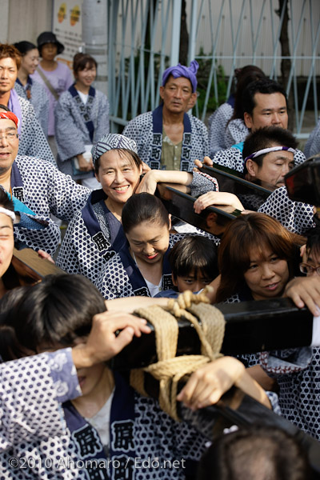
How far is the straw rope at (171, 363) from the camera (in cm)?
138.5
